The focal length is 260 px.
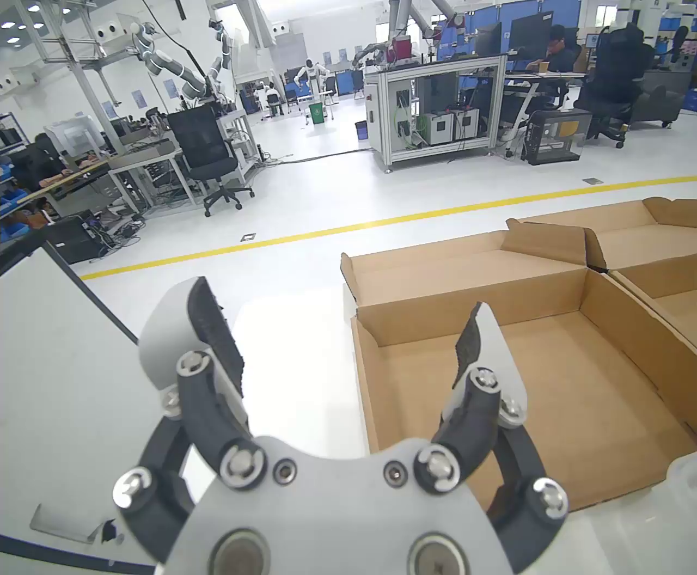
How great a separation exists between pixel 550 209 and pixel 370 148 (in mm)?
2686

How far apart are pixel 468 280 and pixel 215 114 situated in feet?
12.947

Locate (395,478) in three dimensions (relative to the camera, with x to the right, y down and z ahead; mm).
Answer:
(13, 43, 58)

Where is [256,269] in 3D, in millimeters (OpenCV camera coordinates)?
(-614, -152, 1923)

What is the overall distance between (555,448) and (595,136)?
425.7 centimetres

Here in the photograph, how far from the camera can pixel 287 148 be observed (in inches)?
180.10

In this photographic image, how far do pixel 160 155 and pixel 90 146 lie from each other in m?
1.110

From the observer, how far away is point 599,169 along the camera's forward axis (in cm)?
218.8

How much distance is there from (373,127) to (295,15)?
4.143m

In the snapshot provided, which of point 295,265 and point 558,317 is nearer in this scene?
point 558,317

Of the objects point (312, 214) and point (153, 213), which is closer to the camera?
point (312, 214)

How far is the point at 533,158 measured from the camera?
245.6cm

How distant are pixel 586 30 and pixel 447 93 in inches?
103.96

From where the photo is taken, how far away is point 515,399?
0.080m

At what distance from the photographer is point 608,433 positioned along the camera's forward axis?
0.231 m

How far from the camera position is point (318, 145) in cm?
443.8

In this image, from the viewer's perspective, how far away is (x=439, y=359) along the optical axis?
1.087 feet

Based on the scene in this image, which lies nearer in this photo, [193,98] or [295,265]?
[295,265]

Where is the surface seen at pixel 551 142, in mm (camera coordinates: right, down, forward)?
(2088, -1452, 2407)

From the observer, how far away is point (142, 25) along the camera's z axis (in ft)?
8.337

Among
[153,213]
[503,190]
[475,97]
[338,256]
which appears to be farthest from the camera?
[153,213]

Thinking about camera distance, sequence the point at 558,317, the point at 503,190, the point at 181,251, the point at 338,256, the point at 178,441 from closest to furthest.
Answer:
the point at 178,441 → the point at 558,317 → the point at 338,256 → the point at 503,190 → the point at 181,251

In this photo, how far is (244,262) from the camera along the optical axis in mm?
2017
